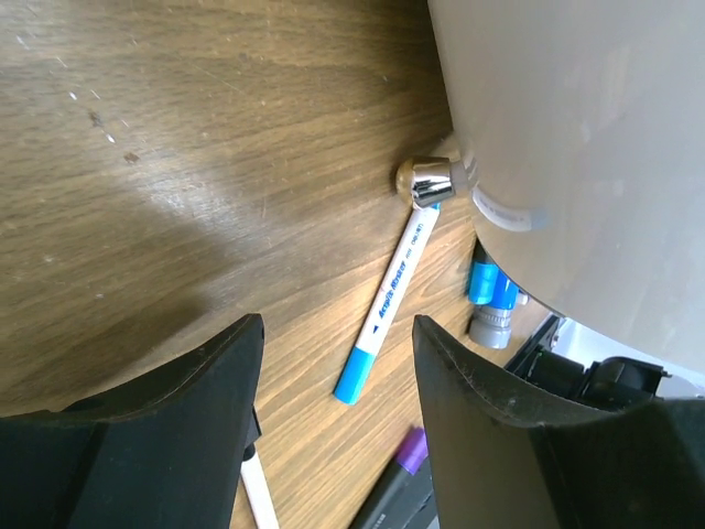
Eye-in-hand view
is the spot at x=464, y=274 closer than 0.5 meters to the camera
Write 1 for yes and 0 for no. 1
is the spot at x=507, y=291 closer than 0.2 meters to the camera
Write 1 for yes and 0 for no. 0
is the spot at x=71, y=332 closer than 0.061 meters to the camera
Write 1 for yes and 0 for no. 0
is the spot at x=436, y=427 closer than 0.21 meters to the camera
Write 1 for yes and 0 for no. 1
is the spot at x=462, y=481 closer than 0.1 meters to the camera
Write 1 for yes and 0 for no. 1
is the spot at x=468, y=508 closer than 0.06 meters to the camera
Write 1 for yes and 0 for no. 0
